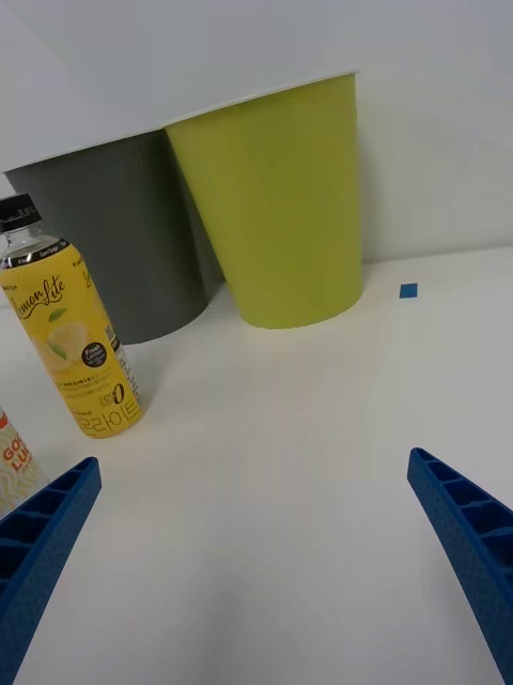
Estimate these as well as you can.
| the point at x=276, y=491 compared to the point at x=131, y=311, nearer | point at x=276, y=491 |
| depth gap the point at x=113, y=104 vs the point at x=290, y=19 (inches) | 4.2 |
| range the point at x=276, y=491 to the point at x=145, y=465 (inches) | 4.5 |
